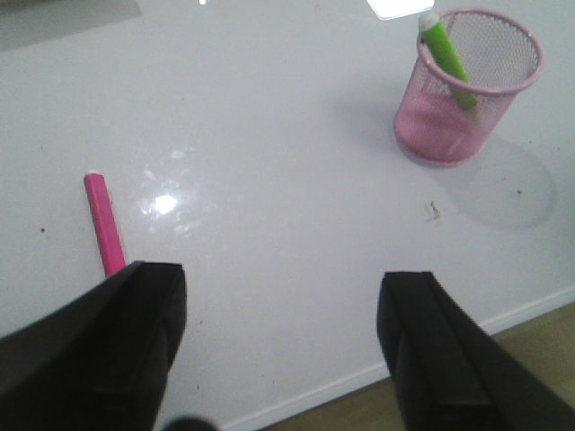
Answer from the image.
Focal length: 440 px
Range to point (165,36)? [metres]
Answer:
0.462 metres
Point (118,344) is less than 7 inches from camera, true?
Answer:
yep
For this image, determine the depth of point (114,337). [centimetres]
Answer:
8.5 centimetres
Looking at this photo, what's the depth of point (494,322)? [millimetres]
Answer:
319 millimetres
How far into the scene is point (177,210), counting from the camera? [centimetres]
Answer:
36.2 centimetres
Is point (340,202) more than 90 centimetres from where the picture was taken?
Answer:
nope
